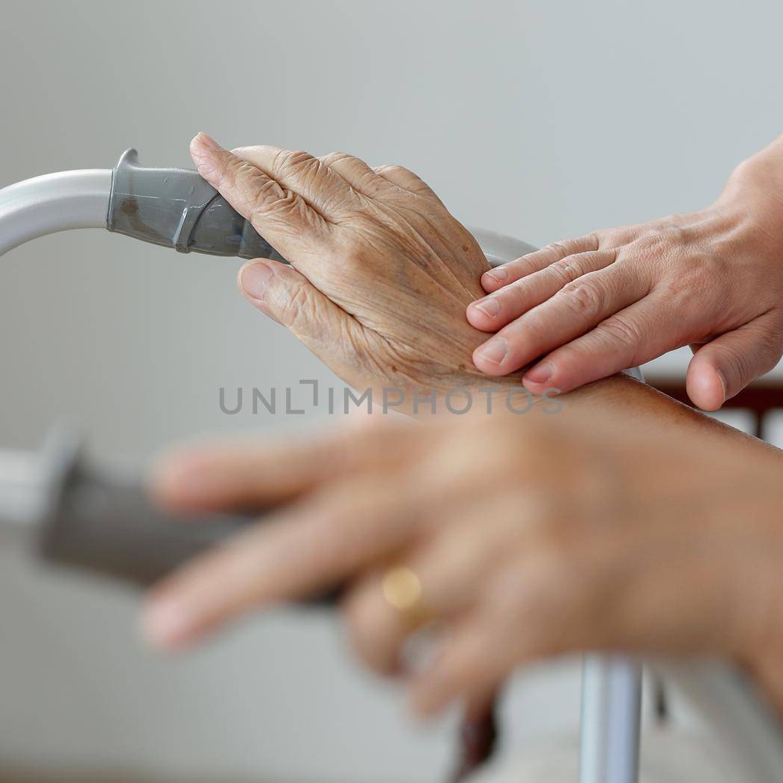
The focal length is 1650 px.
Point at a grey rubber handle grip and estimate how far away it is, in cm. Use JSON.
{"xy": [130, 530], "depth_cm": 49.7}
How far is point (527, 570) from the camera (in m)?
0.494
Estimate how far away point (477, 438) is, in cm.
50.3
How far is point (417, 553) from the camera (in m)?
0.500
